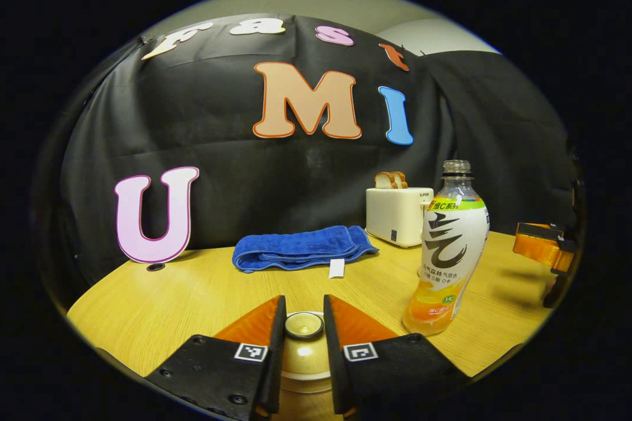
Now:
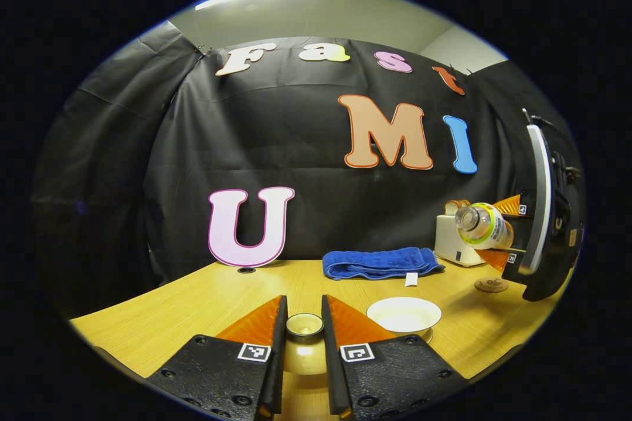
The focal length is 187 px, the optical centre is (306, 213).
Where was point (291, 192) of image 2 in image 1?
[195, 171]
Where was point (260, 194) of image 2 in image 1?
[163, 177]
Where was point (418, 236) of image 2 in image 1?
[346, 212]
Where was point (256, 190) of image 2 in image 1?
[159, 173]
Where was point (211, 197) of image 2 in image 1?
[116, 188]
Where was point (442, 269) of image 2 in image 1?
[375, 252]
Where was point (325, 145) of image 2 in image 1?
[233, 115]
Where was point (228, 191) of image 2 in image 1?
[132, 178]
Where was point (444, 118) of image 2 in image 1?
[380, 88]
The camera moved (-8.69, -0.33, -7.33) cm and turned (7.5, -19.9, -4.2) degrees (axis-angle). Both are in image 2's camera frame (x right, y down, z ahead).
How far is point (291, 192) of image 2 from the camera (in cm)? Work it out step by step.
Same point in image 1: (195, 171)
Lens distortion: too large to triangulate
Depth by eye ≈ 65.9 cm
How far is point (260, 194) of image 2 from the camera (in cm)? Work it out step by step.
Same point in image 1: (163, 177)
Lens distortion: too large to triangulate
Depth by eye ≈ 66.3 cm
